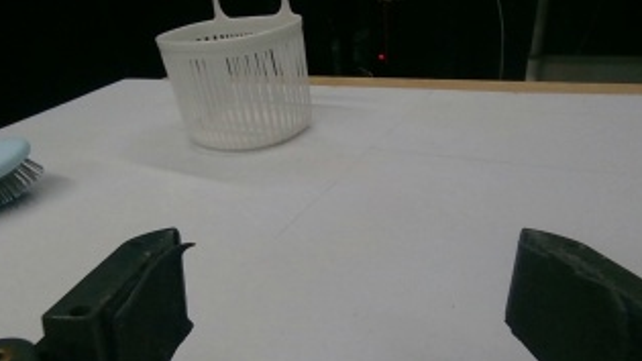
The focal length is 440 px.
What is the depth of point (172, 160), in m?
0.398
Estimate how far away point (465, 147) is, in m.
0.336
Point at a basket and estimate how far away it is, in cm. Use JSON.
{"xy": [235, 58], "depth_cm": 33.9}
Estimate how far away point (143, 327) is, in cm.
8.0
